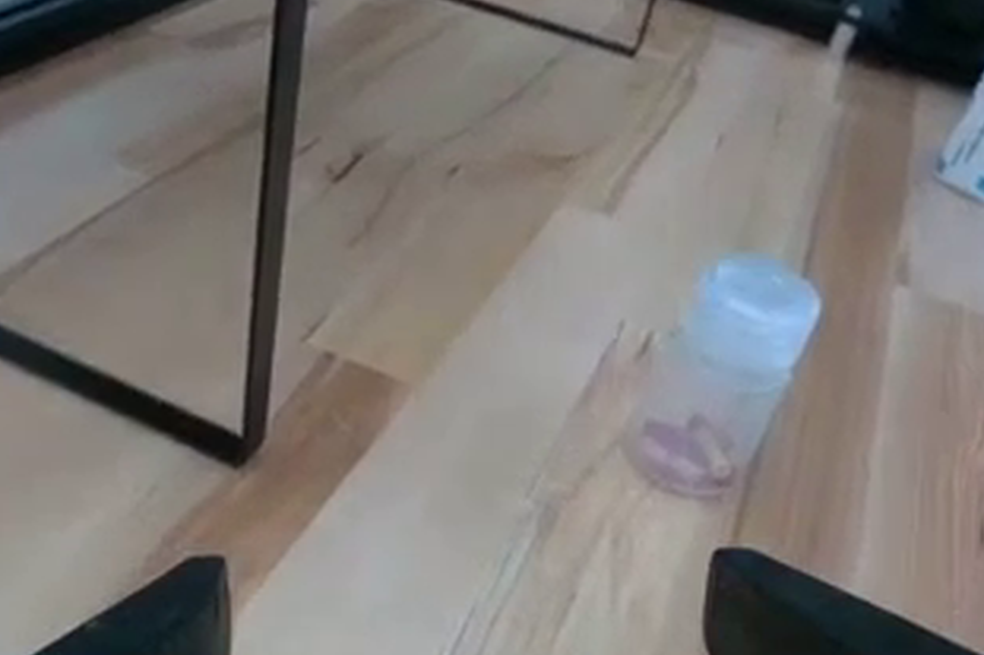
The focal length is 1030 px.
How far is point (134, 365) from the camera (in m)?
0.297
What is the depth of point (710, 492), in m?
0.292
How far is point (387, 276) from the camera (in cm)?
35.4
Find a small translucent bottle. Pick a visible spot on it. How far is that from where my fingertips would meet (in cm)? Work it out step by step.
Where the fingertips would meet: at (468, 602), depth ≈ 11.0 cm
Small translucent bottle: at (726, 359), depth ≈ 26.3 cm
Forward = object depth − fingertip depth = 26.3 − 11.0 = 15.3 cm
Right of the fingertips ≈ 8.1 cm
Down from the fingertips ≈ -3.6 cm
Straight-line distance = √(forward² + right² + down²) = √(15.3² + 8.1² + (-3.6)²) = 17.7 cm
